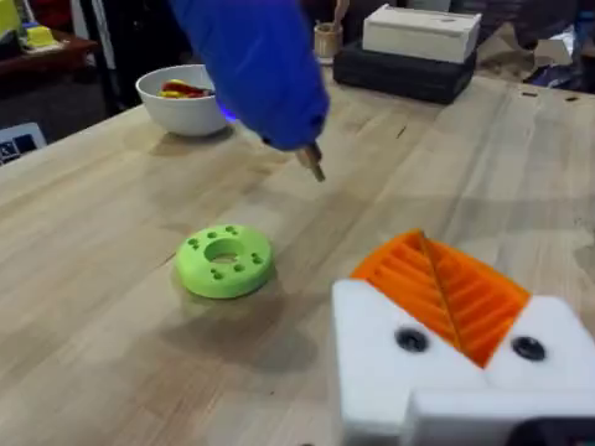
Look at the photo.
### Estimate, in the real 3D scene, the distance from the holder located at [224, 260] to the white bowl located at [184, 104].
I get 260 millimetres.

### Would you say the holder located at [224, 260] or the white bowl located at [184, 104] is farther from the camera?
That's the white bowl.

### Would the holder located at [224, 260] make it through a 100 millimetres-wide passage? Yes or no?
yes

